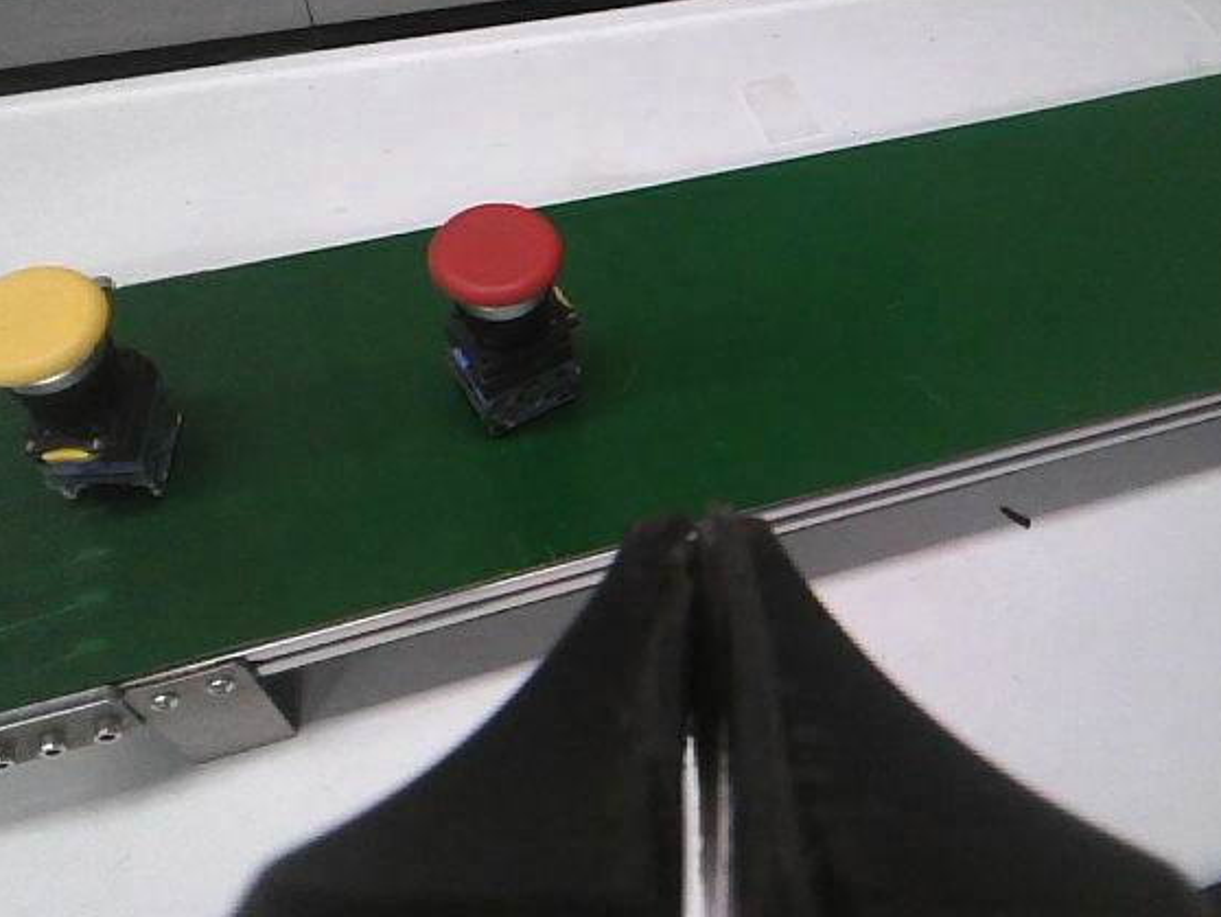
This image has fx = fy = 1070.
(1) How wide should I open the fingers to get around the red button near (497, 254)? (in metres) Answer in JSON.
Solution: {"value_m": 0.038}
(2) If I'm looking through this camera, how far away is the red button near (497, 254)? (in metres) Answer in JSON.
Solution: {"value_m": 0.315}
